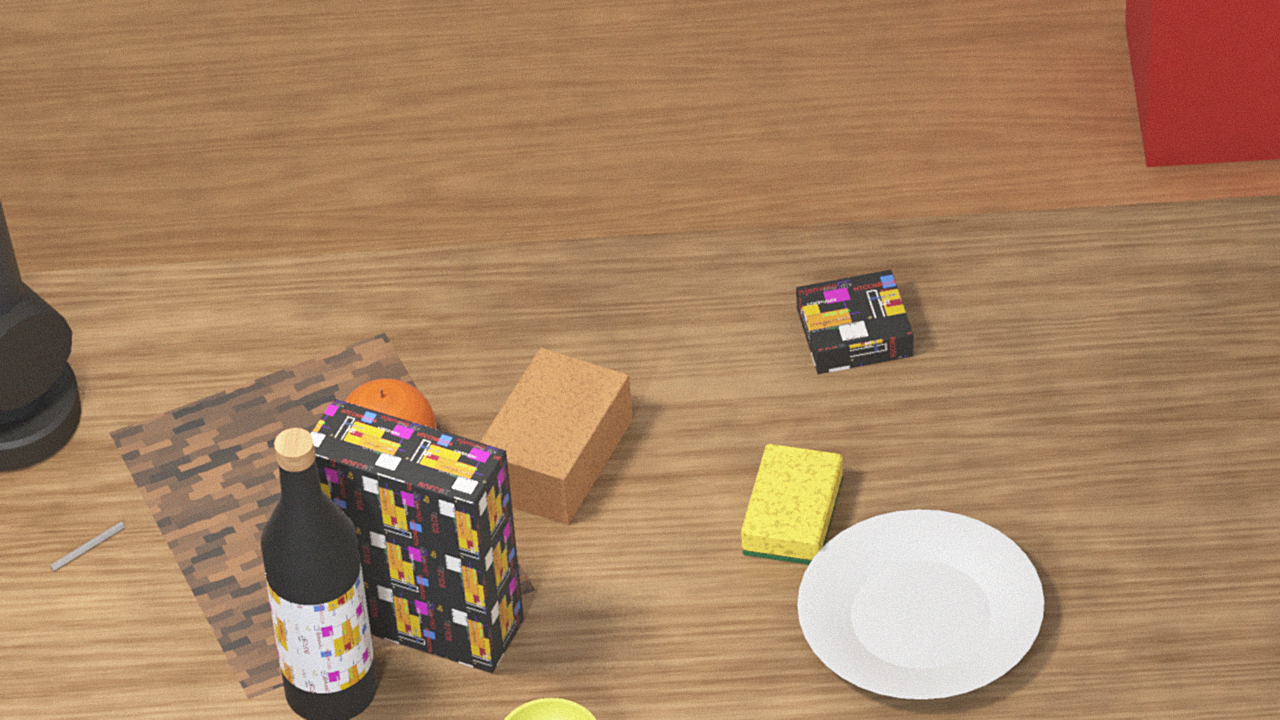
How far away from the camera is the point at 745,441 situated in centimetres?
423.8

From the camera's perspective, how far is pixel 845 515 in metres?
4.176

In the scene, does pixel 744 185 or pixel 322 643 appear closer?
pixel 322 643

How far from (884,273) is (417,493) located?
570mm

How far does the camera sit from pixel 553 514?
4182 millimetres

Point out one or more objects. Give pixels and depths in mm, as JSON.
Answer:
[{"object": "box", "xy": [854, 321], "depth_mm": 4285}]

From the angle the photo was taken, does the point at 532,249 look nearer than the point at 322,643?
No

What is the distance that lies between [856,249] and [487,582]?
22.14 inches

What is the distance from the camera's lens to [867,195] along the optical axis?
567.9 centimetres

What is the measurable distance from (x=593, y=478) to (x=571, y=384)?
81mm

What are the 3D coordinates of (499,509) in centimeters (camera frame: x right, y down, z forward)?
(-11.2, 11.9, 398.4)

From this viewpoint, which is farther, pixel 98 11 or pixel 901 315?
pixel 98 11

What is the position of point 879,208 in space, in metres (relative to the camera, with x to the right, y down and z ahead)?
(0.271, -0.172, 5.664)

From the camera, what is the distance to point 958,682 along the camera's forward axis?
4.031 meters

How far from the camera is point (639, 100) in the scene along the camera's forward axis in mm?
5801

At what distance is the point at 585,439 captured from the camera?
13.679 ft

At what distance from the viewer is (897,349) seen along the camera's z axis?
4.282m

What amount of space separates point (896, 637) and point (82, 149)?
1971mm
